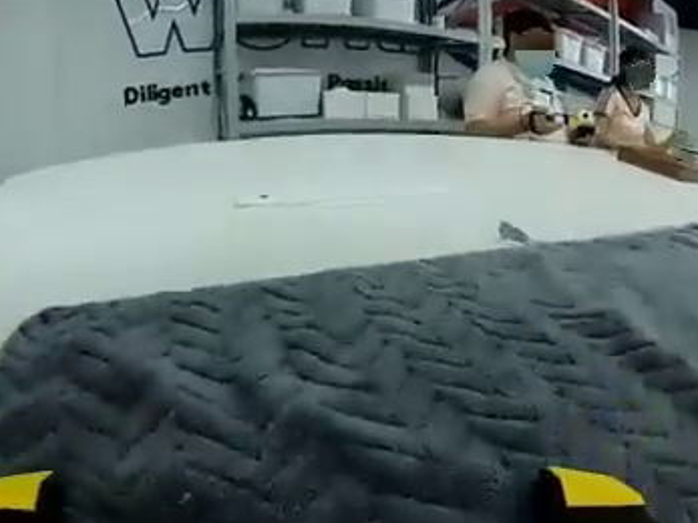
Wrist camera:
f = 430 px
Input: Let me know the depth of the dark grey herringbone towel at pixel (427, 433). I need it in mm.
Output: 133 mm
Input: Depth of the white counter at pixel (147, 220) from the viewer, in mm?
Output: 359 mm
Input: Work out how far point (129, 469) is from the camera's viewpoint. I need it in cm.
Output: 10.7 cm
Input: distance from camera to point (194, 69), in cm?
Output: 229.0 cm
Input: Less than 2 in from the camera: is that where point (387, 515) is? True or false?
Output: false
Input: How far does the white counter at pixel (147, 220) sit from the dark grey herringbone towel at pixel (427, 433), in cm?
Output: 32.3 cm
